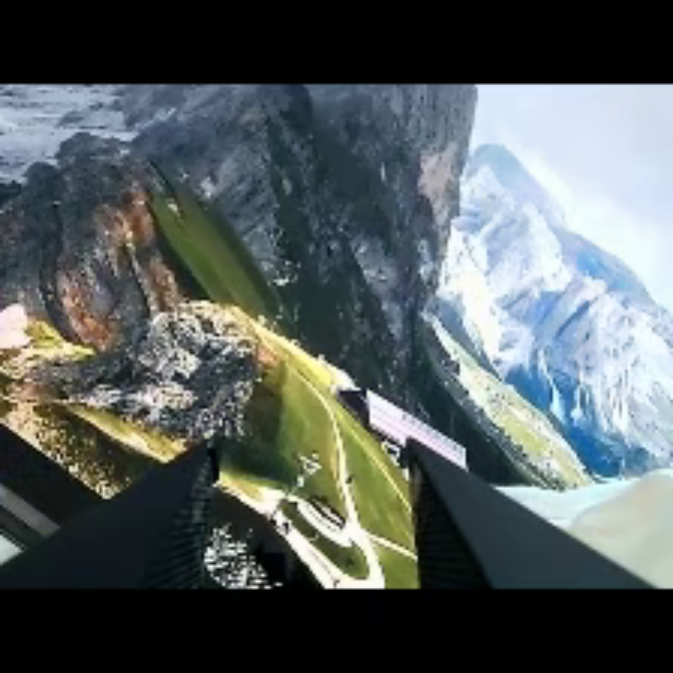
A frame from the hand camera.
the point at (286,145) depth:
65.4 cm.
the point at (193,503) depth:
14.2 cm.
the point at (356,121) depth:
67.1 cm.
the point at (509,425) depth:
60.2 cm.
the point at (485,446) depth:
59.3 cm.
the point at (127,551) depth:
10.9 cm.
